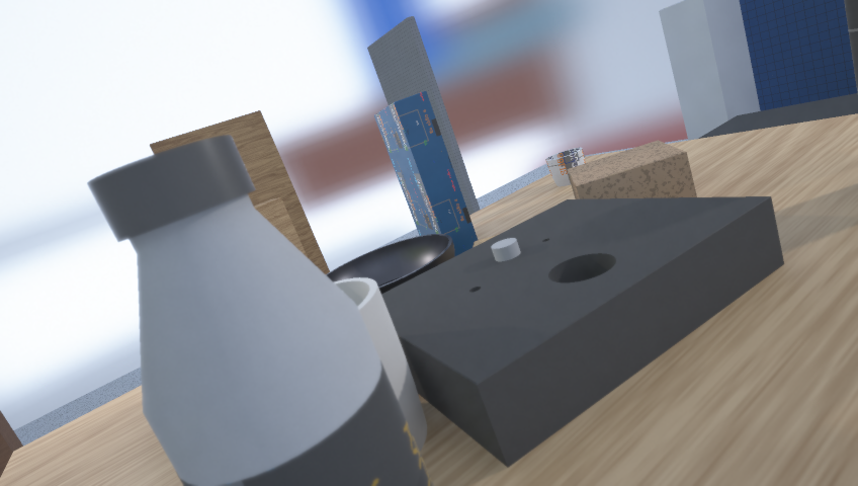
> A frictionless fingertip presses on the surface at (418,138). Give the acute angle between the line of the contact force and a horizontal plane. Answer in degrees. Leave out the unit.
0
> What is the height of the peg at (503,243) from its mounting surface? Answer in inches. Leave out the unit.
0.4
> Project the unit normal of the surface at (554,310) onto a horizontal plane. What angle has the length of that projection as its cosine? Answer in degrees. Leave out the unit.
90
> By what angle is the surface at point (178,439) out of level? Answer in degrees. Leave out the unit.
90
